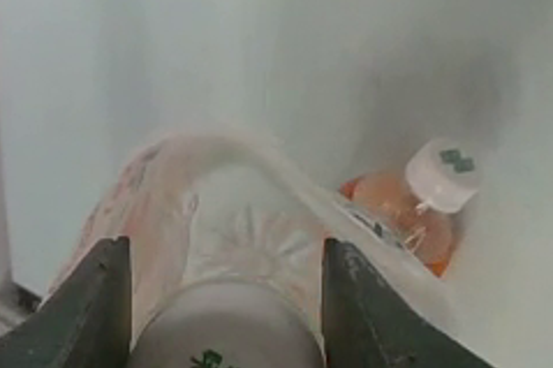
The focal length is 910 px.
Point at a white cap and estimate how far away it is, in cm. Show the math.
Location: (443, 170)
Edge pixels: (421, 150), (468, 197)
Apparent span = sqrt((468 - 421)^2 + (197 - 150)^2) = 66 px
Actual span ≈ 2.9 cm
Distance = focal length * actual span / apparent span = 910 * 2.9 / 66 = 40.0 cm
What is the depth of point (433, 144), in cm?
40.1
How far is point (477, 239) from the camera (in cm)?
43.4
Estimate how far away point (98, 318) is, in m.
0.107
